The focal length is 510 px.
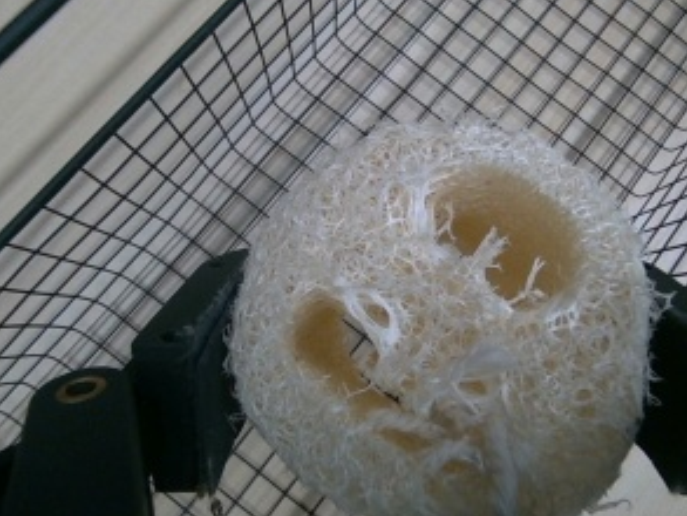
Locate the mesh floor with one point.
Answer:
(230, 146)

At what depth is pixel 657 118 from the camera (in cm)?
21.8

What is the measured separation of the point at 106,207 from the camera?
0.689 feet

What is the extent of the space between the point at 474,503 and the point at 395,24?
8.11 inches

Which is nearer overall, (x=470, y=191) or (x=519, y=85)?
(x=470, y=191)

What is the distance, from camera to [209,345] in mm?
75

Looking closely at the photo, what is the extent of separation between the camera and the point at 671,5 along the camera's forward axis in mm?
225

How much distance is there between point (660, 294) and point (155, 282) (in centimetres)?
17.9

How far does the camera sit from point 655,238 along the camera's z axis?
0.211 m

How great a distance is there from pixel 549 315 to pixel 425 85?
0.564ft

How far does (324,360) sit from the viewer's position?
7.2 cm

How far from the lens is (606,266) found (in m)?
0.069

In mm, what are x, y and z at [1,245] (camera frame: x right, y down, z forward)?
(-86, -3, 134)

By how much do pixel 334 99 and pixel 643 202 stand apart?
0.142 metres

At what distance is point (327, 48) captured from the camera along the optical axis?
0.219m

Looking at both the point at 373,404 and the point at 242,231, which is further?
the point at 242,231

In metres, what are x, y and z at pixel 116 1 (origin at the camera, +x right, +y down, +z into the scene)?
(-0.096, -0.110, 0.221)

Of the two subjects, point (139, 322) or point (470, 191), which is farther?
point (139, 322)
